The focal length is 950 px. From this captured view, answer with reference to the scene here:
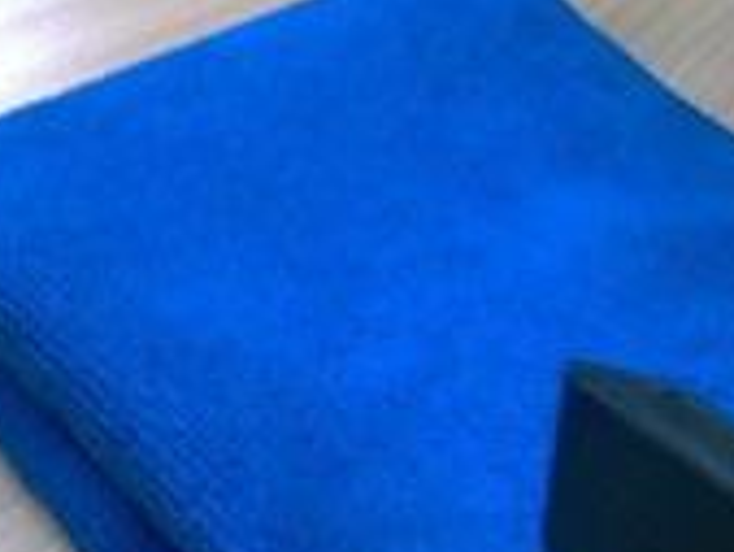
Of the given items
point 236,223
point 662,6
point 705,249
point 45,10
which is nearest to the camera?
point 236,223

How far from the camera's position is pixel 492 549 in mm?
135

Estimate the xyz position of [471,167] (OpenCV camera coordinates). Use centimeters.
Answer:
(1.9, -2.1, 19.6)

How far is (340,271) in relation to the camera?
168 millimetres

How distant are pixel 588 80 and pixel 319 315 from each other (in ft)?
0.30

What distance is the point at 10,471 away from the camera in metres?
0.14

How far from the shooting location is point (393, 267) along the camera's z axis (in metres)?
0.17

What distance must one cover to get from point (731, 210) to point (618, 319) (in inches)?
1.54

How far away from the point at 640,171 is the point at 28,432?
13.2 cm

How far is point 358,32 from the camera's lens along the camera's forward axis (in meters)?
0.21

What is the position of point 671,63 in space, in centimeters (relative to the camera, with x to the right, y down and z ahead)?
(7.7, -5.4, 27.6)

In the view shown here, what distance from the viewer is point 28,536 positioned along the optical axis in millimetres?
135

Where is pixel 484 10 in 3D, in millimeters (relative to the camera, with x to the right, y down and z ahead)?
(23, -56, 219)

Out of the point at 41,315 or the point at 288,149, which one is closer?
the point at 41,315

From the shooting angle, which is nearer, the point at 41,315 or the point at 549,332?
the point at 41,315

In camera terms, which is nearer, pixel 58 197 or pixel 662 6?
pixel 58 197

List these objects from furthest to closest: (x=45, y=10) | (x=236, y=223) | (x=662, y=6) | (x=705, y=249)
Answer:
(x=662, y=6) → (x=45, y=10) → (x=705, y=249) → (x=236, y=223)

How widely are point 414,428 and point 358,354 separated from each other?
16mm

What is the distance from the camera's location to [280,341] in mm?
150

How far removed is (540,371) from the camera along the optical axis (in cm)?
16.4

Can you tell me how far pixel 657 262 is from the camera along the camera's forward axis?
0.19 m

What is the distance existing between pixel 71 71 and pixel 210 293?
95 millimetres
